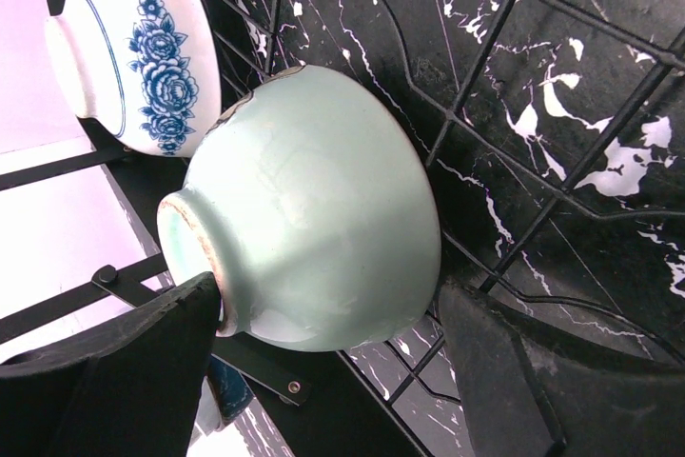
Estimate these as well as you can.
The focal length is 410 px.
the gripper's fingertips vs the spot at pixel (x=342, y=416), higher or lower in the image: higher
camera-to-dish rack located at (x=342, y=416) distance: 0.20 m
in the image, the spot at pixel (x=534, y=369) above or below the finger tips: below
